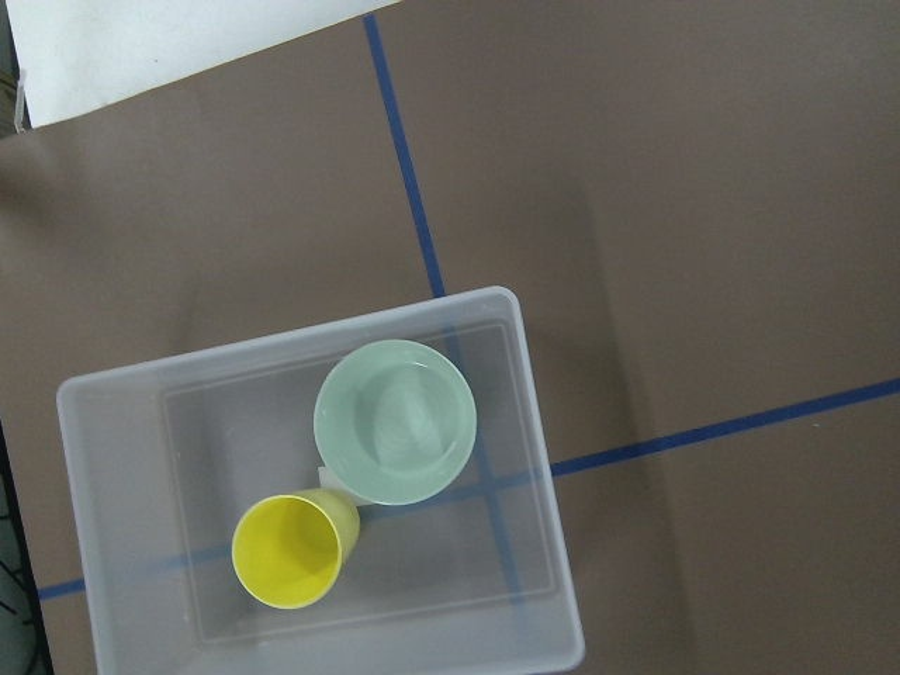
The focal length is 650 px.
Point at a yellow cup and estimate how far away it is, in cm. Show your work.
Location: (296, 540)
Edge pixels: (242, 516), (340, 568)
Size in the image = sqrt((340 - 242)**2 + (568 - 516)**2) = 111 px
Physical size ~ 7.9 cm
Depth = focal length * physical size / size in the image = 650 * 7.9 / 111 = 46.3 cm
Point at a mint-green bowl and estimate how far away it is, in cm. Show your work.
Location: (395, 407)
Edge pixels: (338, 364), (452, 478)
Size in the image = sqrt((452 - 338)**2 + (478 - 364)**2) = 161 px
Physical size ~ 12.3 cm
Depth = focal length * physical size / size in the image = 650 * 12.3 / 161 = 49.7 cm
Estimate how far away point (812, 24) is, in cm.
48.4
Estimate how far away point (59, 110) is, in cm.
57.6
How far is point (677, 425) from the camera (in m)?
0.488
